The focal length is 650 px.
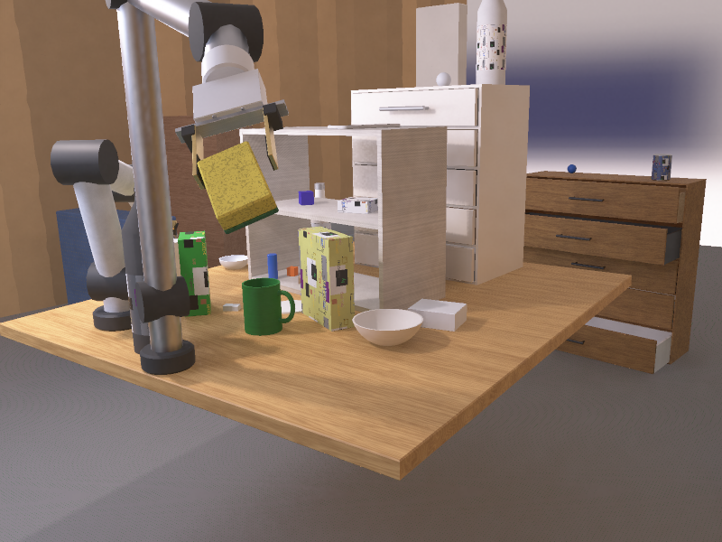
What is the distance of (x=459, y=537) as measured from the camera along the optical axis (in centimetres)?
170.9

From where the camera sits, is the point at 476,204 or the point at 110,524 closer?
the point at 476,204

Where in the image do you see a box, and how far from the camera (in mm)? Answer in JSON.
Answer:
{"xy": [195, 271], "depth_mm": 1441}

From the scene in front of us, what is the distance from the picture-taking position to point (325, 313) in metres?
1.356

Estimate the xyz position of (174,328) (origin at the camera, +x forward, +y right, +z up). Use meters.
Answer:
(1.143, -0.326, -0.100)

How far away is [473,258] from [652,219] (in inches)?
54.62

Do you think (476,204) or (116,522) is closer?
(476,204)

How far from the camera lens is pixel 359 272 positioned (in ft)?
6.004

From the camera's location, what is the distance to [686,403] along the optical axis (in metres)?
2.450

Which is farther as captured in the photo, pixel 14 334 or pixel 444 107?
pixel 444 107

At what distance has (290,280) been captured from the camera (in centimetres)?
170.8

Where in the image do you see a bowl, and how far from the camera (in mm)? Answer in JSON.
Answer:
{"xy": [387, 322], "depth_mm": 1329}

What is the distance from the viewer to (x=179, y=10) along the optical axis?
878 mm

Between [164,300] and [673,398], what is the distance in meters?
2.100

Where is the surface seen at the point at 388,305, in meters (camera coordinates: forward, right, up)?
(1.425, 0.060, -0.076)

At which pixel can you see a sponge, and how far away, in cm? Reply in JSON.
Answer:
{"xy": [236, 188], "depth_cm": 66.5}

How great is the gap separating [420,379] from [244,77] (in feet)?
1.882

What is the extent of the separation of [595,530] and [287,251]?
1112 mm

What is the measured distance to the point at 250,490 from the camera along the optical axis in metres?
1.942

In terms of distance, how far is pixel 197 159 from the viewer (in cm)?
70.5
